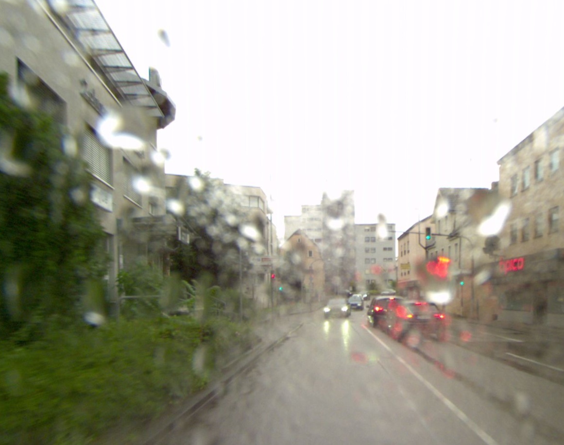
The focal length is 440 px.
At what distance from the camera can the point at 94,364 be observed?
5.63m

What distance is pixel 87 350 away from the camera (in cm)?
556

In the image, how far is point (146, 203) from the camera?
20.8 meters

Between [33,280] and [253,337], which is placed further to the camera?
[253,337]

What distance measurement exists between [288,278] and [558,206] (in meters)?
45.3

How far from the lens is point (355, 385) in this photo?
25.5 ft

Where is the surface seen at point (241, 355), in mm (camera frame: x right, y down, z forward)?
(-1005, 3440, 11101)

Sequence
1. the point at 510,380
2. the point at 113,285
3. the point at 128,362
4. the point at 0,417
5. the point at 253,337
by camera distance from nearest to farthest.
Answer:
the point at 0,417 < the point at 128,362 < the point at 510,380 < the point at 253,337 < the point at 113,285

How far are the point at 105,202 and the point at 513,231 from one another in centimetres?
2098

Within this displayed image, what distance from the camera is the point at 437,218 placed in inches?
1621

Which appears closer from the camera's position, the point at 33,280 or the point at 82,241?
the point at 33,280

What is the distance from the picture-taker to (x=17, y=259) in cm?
542

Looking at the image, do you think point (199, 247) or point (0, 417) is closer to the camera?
point (0, 417)

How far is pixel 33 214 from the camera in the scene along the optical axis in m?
5.58

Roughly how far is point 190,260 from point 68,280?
23.0 m

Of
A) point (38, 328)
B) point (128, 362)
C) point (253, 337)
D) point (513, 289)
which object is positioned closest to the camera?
point (38, 328)

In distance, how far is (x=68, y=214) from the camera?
20.0 ft

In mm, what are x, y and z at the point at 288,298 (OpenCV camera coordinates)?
(1332, 11507, 65498)

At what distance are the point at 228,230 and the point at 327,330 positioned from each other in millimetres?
11877

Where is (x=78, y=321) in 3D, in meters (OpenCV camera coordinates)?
(-2.78, 1.41, 6.30)

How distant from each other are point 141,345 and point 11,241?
89.4 inches

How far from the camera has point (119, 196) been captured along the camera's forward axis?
17.2 metres

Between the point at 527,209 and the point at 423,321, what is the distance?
11.8 metres
